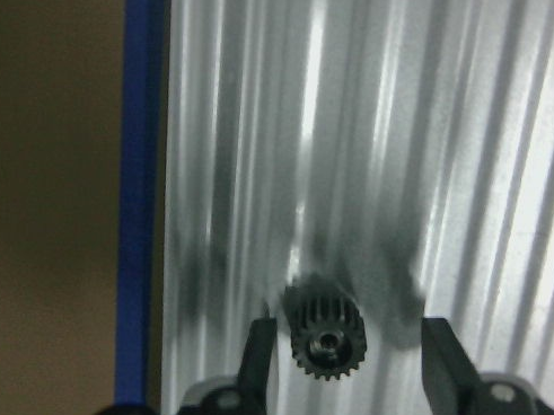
Operator: How wide does the hand have to open to take the small black toothed gear, in inches?
Robot: 0.9
Operator: Estimate the distance between the camera and the small black toothed gear. Answer in inches.
Robot: 6.2
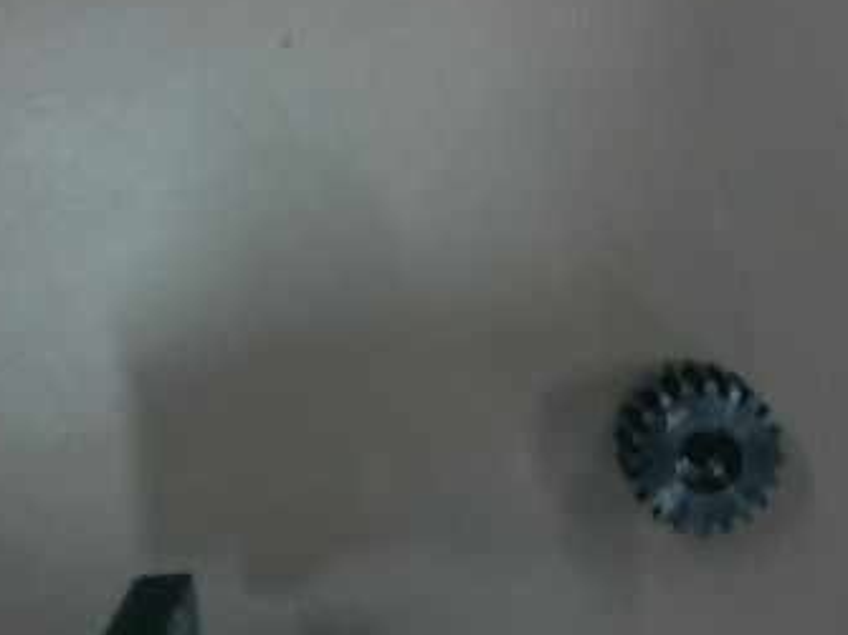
Operator: Estimate the distance between the camera and the small black toothed gear. Answer in inches.
Robot: 6.5
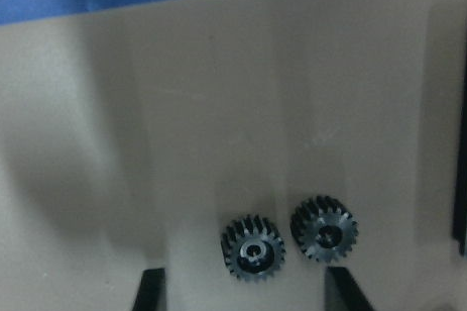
Operator: Estimate the distance between the camera and the gear at [251, 241]. Answer in inches.
Robot: 6.4
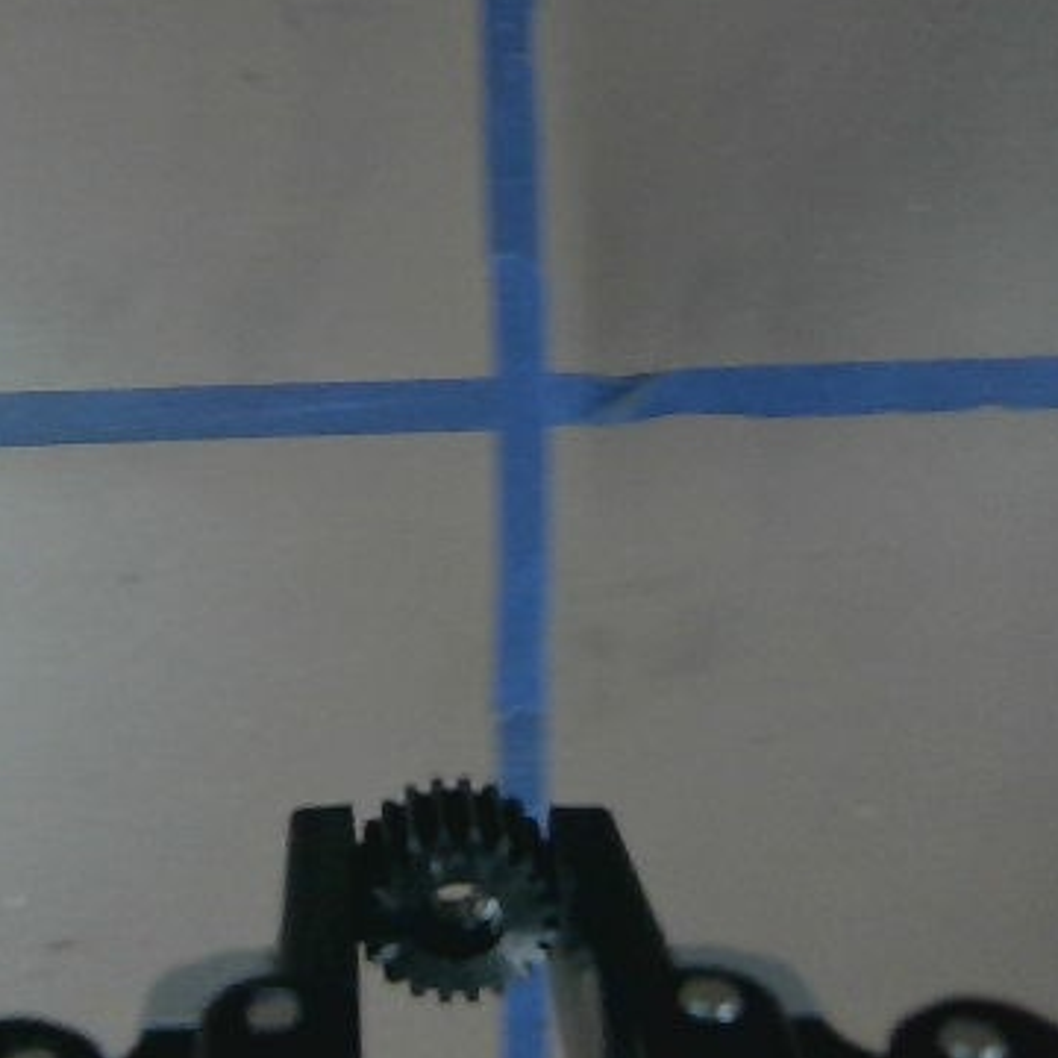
Operator: Estimate the distance between the camera and the gear. Answer in inches.
Robot: 5.5
